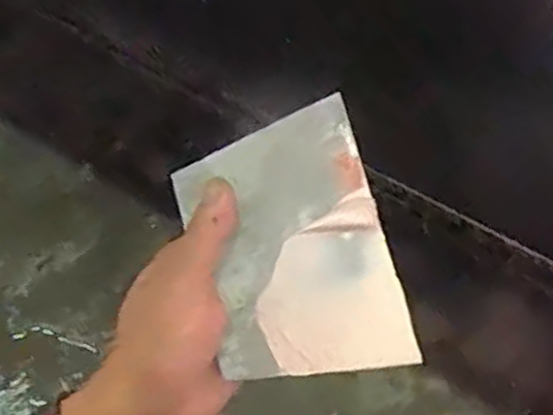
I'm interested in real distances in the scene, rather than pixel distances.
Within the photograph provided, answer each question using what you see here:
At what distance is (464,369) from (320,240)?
1.656 ft

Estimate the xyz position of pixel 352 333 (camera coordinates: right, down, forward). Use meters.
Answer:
(0.038, 0.064, 0.385)

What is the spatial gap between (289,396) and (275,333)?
464 millimetres

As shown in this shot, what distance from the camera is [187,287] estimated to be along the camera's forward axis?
379 millimetres

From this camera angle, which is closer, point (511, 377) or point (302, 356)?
point (302, 356)

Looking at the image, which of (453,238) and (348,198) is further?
(453,238)

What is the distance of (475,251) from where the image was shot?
2.669ft

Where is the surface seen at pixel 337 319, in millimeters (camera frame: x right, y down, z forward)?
(31, 57, 387)

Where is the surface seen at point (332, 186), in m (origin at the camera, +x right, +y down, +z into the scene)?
(0.030, -0.011, 0.403)

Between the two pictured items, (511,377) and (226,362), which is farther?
(511,377)

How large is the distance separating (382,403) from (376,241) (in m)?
0.48

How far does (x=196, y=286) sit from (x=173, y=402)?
57 mm

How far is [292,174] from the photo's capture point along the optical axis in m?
0.41

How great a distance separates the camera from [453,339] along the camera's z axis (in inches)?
33.09

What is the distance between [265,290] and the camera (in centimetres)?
39.4

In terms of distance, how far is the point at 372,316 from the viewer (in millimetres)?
384

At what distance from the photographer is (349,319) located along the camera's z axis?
15.19 inches

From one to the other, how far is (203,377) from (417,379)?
0.51 meters

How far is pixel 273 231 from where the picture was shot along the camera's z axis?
15.76 inches

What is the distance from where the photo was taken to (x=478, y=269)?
82.3 cm

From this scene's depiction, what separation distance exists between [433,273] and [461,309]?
55 mm
